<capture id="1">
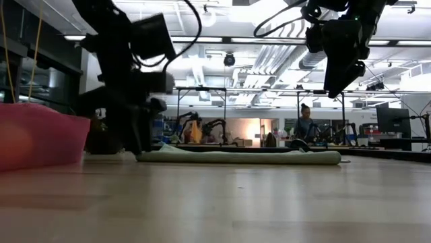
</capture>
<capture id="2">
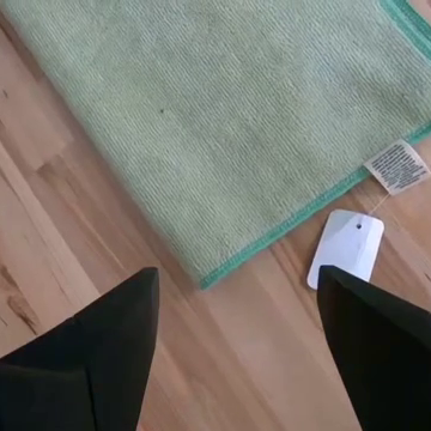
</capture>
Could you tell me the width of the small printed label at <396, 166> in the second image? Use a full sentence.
For the small printed label at <396, 166> in the second image, the width is 2.9 cm.
